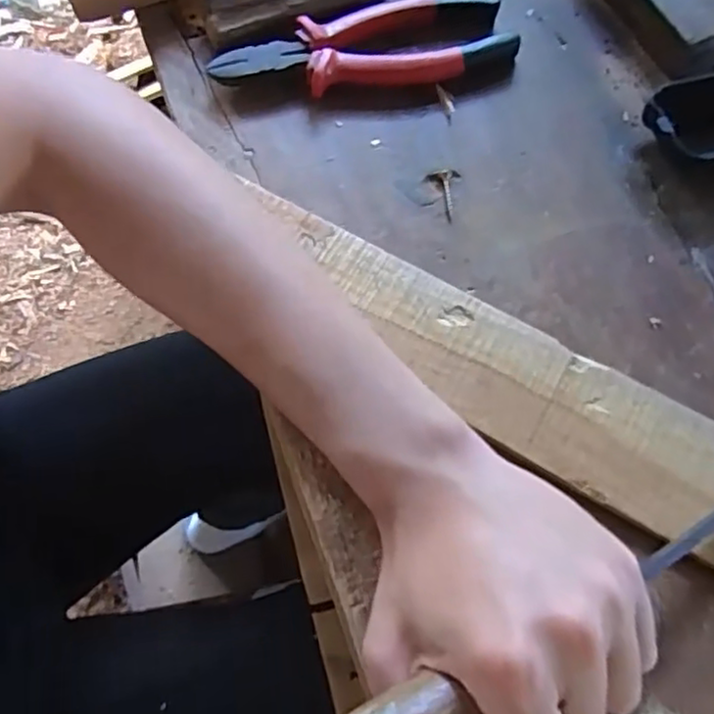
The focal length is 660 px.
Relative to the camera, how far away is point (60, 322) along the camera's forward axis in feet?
3.744

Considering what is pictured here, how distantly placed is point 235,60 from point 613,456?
30.2 cm

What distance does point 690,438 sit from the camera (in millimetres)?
333

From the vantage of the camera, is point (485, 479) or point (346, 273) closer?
point (485, 479)

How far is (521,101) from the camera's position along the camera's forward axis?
0.400 m

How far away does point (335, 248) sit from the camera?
0.352 m

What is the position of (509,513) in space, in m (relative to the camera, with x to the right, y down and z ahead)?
(0.056, 0.058, 0.269)

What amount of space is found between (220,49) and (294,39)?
4.5cm

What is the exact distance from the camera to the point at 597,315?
0.359 metres

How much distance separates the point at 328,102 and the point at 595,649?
309 mm

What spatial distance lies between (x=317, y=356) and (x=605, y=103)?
0.838 ft

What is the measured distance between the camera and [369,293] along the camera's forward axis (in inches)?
13.58

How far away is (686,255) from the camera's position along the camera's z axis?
14.72 inches

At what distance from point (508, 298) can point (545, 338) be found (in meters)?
0.031

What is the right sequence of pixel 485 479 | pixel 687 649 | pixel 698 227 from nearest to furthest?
pixel 485 479, pixel 687 649, pixel 698 227

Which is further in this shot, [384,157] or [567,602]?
[384,157]

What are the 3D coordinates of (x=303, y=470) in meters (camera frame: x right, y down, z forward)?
(-0.029, 0.053, 0.327)

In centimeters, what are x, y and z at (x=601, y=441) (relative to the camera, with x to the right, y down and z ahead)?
(11.2, 3.7, 33.0)

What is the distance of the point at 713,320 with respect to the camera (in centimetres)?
36.2

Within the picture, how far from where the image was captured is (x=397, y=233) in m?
0.370

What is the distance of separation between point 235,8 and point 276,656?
1.531 feet

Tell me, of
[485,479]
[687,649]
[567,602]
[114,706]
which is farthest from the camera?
[114,706]
